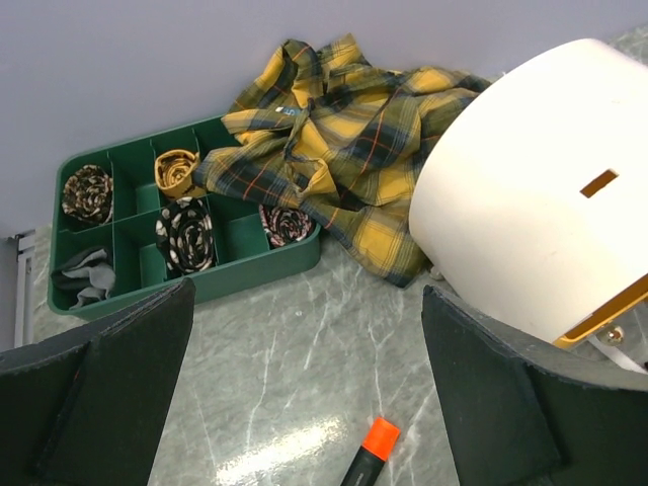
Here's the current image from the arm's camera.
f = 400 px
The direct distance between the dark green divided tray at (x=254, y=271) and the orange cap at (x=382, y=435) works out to 22 centimetres.
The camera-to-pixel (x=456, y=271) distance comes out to 36 centimetres.
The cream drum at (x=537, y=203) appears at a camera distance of 26 centimetres.
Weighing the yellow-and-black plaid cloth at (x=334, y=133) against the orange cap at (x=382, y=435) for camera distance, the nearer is the orange cap.
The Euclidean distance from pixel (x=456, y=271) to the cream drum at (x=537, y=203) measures 11 centimetres.
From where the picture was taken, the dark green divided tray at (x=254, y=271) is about 45 centimetres away.
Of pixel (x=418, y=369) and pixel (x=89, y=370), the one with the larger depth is pixel (x=418, y=369).
